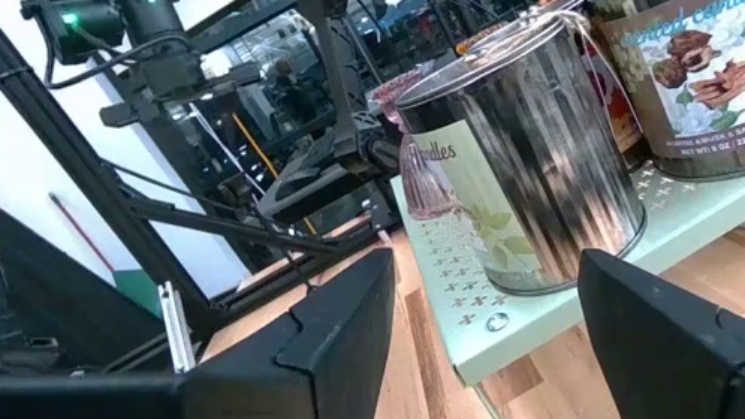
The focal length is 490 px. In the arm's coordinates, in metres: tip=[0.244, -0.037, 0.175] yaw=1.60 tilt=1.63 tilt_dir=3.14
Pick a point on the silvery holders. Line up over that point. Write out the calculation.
Silvery holders: at (522, 154)
Spot straight below the gripper: below the picture
Gap right in the picture ≈ 0.019 m
Gap up in the picture ≈ 0.071 m
Picture right, in the arm's axes = (cos(yaw), sin(yaw)) = (cos(1.60), sin(1.60)) = (-0.029, 1.000)
Picture up, in the arm's axes = (-sin(yaw), cos(yaw)) = (-1.000, -0.029)
Move = gap right × picture right + gap up × picture up = 0.019 × (-0.029, 1.000) + 0.071 × (-1.000, -0.029) = (-0.072, 0.017) m
New position = tip + move = (0.244, -0.037) + (-0.072, 0.017) = (0.172, -0.020) m
Length of the move = √((-0.072)² + 0.017²) = 0.074 m
Lined up before the move (within 0.02 m)? 0.074 ≥ 0.02, so no
